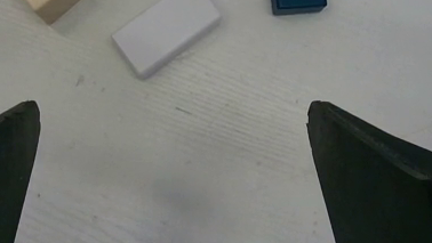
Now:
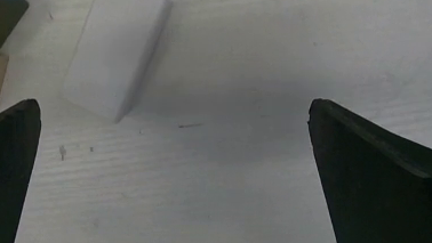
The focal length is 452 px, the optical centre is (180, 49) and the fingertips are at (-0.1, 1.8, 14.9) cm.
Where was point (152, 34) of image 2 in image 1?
[199, 32]
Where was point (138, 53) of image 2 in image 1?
[183, 38]
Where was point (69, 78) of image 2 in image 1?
[125, 28]
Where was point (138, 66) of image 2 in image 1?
[177, 48]
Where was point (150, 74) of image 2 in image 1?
[177, 60]
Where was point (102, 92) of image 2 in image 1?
[143, 49]
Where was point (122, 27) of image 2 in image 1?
[183, 16]
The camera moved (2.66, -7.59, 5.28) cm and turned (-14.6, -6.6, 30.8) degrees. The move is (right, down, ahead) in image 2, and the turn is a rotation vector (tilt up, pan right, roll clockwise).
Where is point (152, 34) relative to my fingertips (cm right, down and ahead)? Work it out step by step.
Match in image 1: (199, 32)
Lens distortion: small
With the camera's turn undone = (199, 32) rotated by (14.6, 6.6, -30.8) degrees = (208, -104)
Disparity in y = -104 − 34 = -138 px
Pixels from centre = -104 − 49 = -153 px
Depth = (focal length × move down − pixels from centre × move ahead) / disparity = (452 × (-7.59) − (-153) × 5.28) / (-138) = (-3430.68 − (-807.84)) / (-138) = -2622.84 / (-138) = 19.0 cm
Right of the camera = (x − centre x) × depth / focal length = (152 − 180) × 19.0 / 452 = -1.2 cm
Down from the camera = (y − centre y) × depth / focal length = (34 − 49) × 19.0 / 452 = -0.6 cm
From the fingertips = (right, down, depth) − fingertips = (-1.2, -0.6, 19.0) − (-0.1, 1.8, 14.9) = (-1.1, -2.4, 4.1) cm
Is that point where the fingertips would close? no
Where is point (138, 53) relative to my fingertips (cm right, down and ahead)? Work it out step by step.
Match in image 1: (183, 38)
Lens distortion: small
With the camera's turn undone = (183, 38) rotated by (14.6, 6.6, -30.8) degrees = (196, -90)
Disparity in y = -90 − 53 = -143 px
Pixels from centre = -90 − 49 = -139 px
Depth = (focal length × move down − pixels from centre × move ahead) / disparity = (452 × (-7.59) − (-139) × 5.28) / (-143) = (-3430.68 − (-733.92)) / (-143) = -2696.76 / (-143) = 18.9 cm
Right of the camera = (x − centre x) × depth / focal length = (138 − 180) × 18.9 / 452 = -1.8 cm
Down from the camera = (y − centre y) × depth / focal length = (53 − 49) × 18.9 / 452 = 0.2 cm
From the fingertips = (right, down, depth) − fingertips = (-1.8, 0.2, 18.9) − (-0.1, 1.8, 14.9) = (-1.7, -1.6, 4.0) cm
Is that point where the fingertips would close? no
